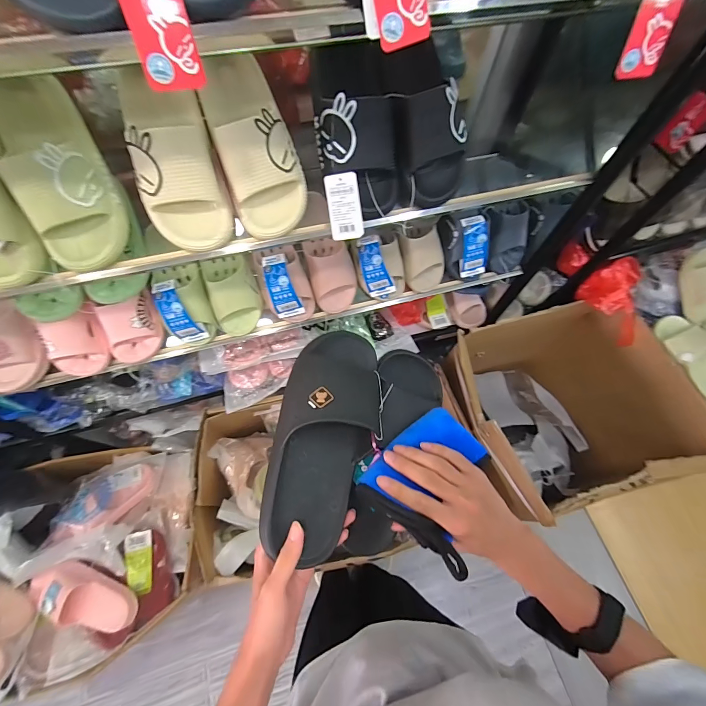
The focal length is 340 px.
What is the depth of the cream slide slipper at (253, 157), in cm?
47.0
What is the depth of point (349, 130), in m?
0.458
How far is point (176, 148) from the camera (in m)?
0.421
